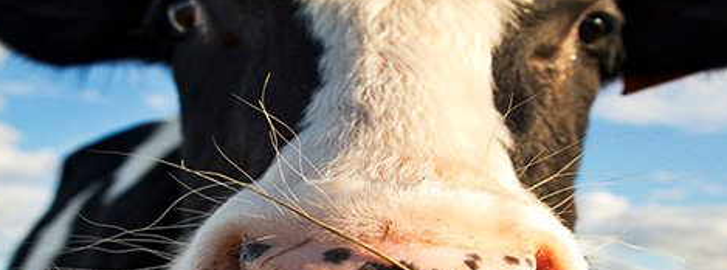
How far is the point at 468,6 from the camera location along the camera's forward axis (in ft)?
9.15

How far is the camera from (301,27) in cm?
273

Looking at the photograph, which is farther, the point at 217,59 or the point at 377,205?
the point at 217,59

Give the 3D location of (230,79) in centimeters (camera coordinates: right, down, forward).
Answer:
(-39, -16, 301)

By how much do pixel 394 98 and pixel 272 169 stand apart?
12.3 inches

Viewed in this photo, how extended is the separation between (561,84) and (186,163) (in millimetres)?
1163

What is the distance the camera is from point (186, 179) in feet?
10.7

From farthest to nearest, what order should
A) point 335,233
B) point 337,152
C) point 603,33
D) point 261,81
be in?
1. point 603,33
2. point 261,81
3. point 337,152
4. point 335,233

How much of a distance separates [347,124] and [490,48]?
2.23 ft

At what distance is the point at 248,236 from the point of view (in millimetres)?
1871

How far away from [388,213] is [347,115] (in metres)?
0.51

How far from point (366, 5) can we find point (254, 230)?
3.24 feet

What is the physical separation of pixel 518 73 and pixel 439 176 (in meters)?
0.93

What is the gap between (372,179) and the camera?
1.91 meters

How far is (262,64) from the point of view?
2.81 m

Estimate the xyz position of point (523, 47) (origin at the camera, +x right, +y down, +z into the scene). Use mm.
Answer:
(441, -242, 2869)

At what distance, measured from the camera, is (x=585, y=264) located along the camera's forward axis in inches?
80.6

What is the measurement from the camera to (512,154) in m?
2.56

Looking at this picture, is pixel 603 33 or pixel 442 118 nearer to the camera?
pixel 442 118

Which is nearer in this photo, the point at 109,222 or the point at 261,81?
the point at 261,81

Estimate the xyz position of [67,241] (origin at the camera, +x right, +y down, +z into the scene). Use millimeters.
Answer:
(-1492, 535, 5196)

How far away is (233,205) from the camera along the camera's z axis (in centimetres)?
205

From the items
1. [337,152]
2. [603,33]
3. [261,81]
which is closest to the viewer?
[337,152]
